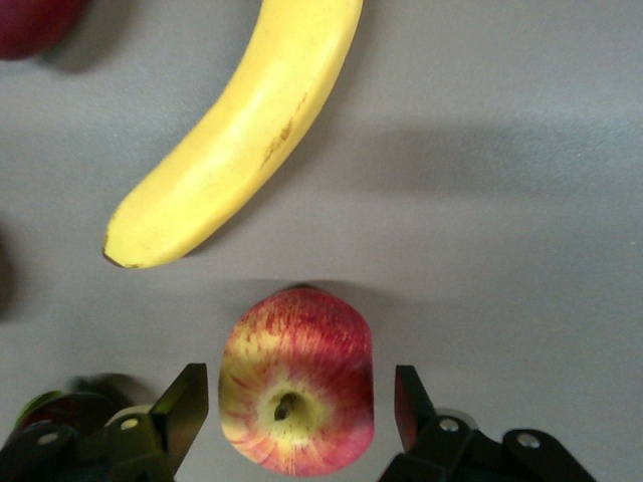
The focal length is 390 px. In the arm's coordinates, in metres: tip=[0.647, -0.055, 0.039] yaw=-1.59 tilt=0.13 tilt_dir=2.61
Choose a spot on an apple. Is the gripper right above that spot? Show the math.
Apple: pixel (295, 377)
Where the gripper would land: (300, 392)
Gap right in the image ~ 0.001 m
Gap up in the image ~ 0.017 m
Image right, in the arm's axes = (cos(yaw), sin(yaw)) = (cos(-1.59), sin(-1.59)) = (-0.019, -1.000)
Image up, in the arm's axes = (-sin(yaw), cos(yaw)) = (1.000, -0.019)
Move = gap right * image right + gap up * image up = 0.001 * (-0.019, -1.000) + 0.017 * (1.000, -0.019) = (0.017, -0.001) m
Goal = tip + move = (0.647, -0.055) + (0.017, -0.001) = (0.664, -0.056) m
Distance to move = sqrt(0.017**2 + (-0.001)**2) = 0.017 m
Lined up (within 0.02 m)? 0.017 < 0.02, so yes
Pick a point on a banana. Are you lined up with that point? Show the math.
Banana: pixel (277, 89)
Where the gripper would land: (300, 392)
Gap right in the image ~ -0.004 m
Gap up in the image ~ 0.121 m
Image right, in the arm's axes = (cos(yaw), sin(yaw)) = (cos(-1.59), sin(-1.59)) = (-0.019, -1.000)
Image up, in the arm's axes = (-sin(yaw), cos(yaw)) = (1.000, -0.019)
Move = gap right * image right + gap up * image up = -0.004 * (-0.019, -1.000) + 0.121 * (1.000, -0.019) = (0.121, 0.002) m
Goal = tip + move = (0.647, -0.055) + (0.121, 0.002) = (0.768, -0.053) m
Distance to move = sqrt(0.121**2 + 0.002**2) = 0.121 m
Lined up (within 0.02 m)? 0.121 >= 0.02, so no
